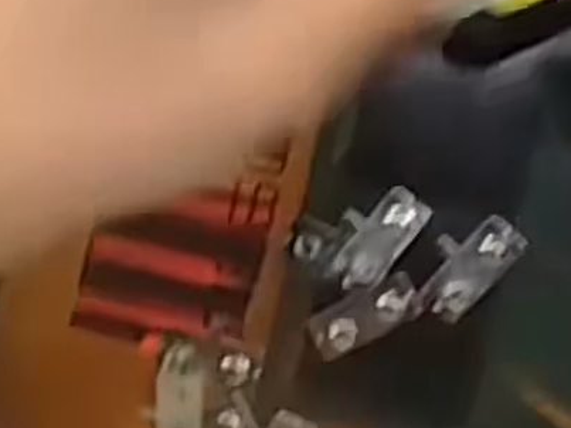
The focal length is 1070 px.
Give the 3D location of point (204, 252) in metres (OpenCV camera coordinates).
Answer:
(-0.023, 0.011, 0.299)

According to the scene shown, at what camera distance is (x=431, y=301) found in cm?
29.5

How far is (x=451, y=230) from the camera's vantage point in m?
0.295

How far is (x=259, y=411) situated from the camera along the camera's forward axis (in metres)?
0.298

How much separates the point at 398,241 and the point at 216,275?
0.051 metres

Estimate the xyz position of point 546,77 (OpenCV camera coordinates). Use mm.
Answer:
(69, -36, 291)

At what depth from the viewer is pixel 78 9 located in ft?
0.503

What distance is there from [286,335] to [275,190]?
1.59 inches

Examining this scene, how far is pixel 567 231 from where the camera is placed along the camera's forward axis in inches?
11.51

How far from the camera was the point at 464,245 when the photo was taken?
0.295m

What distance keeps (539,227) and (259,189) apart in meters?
0.076

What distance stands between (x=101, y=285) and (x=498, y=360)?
0.111m

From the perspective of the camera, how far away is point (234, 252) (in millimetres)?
298

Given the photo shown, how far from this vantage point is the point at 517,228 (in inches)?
11.59

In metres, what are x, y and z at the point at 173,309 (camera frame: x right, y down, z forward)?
(-0.032, 0.027, 0.298)

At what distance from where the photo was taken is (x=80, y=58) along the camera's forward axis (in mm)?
155

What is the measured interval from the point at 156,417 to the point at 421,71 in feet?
0.389

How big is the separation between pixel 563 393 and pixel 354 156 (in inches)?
3.31
